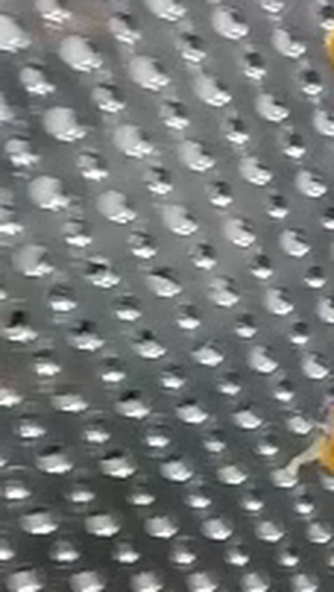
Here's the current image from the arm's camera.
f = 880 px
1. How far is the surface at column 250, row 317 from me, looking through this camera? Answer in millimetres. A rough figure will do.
287 mm.
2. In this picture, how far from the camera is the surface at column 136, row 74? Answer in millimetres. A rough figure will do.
252 mm.
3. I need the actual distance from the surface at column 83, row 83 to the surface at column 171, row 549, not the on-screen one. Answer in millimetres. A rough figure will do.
155 mm.
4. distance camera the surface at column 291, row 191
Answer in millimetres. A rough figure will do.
279 mm.
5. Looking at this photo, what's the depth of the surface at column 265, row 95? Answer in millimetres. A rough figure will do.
267 mm.
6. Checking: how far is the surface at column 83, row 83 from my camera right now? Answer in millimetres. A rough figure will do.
249 mm.
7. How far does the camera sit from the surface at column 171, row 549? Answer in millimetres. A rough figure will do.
300 mm.
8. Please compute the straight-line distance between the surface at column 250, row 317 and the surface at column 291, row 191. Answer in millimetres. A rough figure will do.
43 mm.
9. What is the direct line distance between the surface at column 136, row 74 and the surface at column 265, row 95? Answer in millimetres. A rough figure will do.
42 mm.
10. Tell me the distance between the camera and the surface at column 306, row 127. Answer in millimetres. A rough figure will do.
275 mm.
